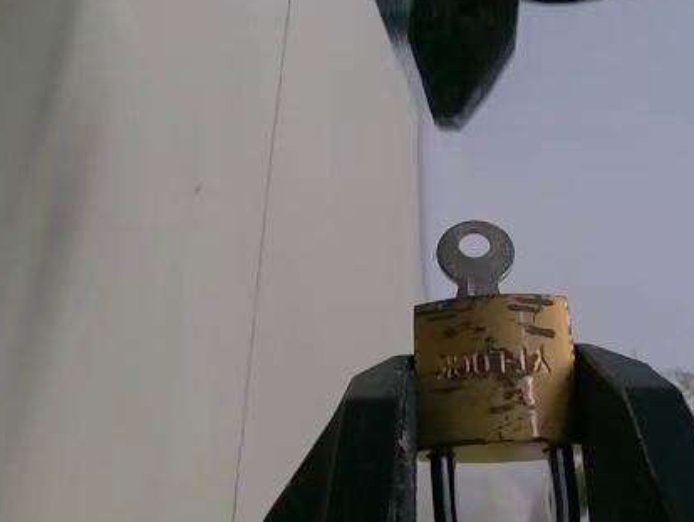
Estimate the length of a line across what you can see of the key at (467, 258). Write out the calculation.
True span ≈ 1.3 cm
Edge pixels: (438, 262), (513, 254)
Apparent span = √((513 − 438)² + (262 − 254)²) = 75 px
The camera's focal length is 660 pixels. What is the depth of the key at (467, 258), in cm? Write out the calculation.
Distance = focal length × true span ÷ apparent span = 660 × 1.3 ÷ 75 = 11.4 cm
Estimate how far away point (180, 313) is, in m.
0.292
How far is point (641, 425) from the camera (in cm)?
7.3
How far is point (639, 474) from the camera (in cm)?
7.0
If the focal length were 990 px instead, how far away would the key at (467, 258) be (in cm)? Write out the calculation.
Distance = focal length × true span ÷ apparent span = 990 × 1.3 ÷ 75 = 17.2 cm
